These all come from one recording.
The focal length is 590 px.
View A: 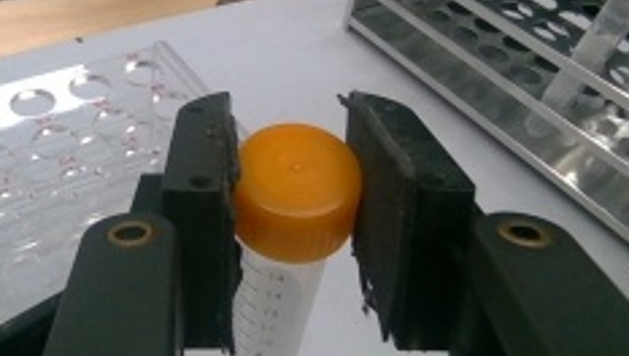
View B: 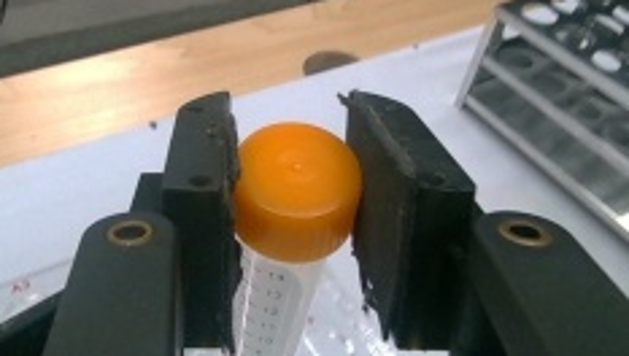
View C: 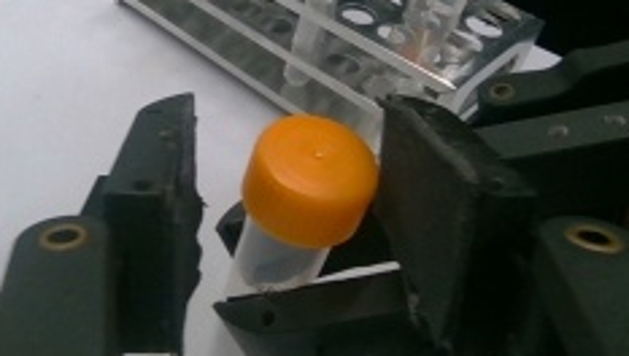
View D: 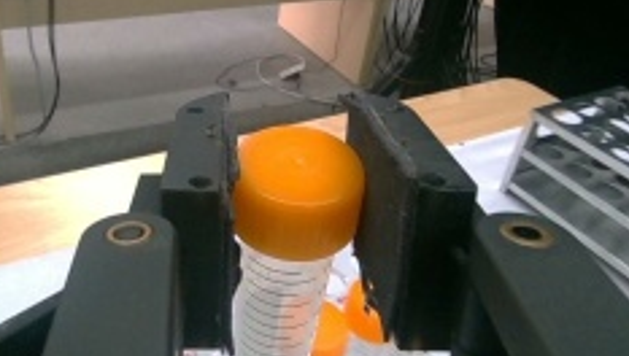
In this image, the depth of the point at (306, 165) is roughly 105 millimeters.
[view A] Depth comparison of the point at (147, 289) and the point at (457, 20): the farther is the point at (457, 20).
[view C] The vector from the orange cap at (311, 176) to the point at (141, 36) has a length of 310 millimeters.
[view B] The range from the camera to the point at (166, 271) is 64 millimeters.
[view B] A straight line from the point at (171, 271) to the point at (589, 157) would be 310 millimeters long.
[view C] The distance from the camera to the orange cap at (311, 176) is 95 millimeters.
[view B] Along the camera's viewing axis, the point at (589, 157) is 330 millimeters out.
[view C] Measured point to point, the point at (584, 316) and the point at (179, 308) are 49 millimeters apart.
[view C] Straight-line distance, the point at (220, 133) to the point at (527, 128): 215 millimeters.
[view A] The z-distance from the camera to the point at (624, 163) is 309 millimeters.
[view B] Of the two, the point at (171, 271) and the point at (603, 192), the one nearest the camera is the point at (171, 271).
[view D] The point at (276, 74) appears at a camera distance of 2029 millimeters.
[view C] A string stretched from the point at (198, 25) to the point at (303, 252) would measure 285 millimeters.
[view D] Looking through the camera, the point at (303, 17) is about 2220 millimeters away.
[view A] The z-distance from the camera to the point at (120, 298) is 59 millimeters.
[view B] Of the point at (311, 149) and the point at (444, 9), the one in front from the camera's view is the point at (311, 149).
